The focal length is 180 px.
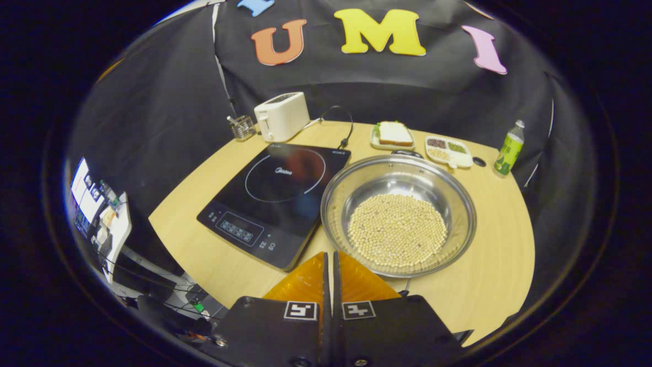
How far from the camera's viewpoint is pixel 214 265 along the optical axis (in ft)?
0.90

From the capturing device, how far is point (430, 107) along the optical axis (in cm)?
60.5

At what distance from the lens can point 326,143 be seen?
23.07 inches

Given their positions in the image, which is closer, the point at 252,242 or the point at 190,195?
the point at 252,242

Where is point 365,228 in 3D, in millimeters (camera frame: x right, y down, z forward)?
(74, 96, 318)

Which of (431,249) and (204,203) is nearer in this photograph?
(431,249)

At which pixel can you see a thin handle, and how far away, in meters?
[407, 284], 0.222 meters

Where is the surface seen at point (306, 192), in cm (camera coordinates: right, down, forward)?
(-3.7, 2.0, 34.4)

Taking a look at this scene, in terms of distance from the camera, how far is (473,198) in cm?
33.4

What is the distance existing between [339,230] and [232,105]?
3.316 ft

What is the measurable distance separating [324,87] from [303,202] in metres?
0.64

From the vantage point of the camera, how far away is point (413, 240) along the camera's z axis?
0.922 feet

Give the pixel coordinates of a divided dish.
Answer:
(448, 150)

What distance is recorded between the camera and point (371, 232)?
311mm

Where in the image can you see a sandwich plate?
[394,134]

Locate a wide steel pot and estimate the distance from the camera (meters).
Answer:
(399, 172), 0.366 meters

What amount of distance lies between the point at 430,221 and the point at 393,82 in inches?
25.05

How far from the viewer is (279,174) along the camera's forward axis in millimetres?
392

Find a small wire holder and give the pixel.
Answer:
(241, 127)

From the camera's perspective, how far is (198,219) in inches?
11.82

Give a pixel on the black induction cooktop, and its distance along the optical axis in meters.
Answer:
(277, 197), 0.337 meters

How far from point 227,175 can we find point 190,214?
0.594 feet

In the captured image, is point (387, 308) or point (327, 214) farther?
point (327, 214)
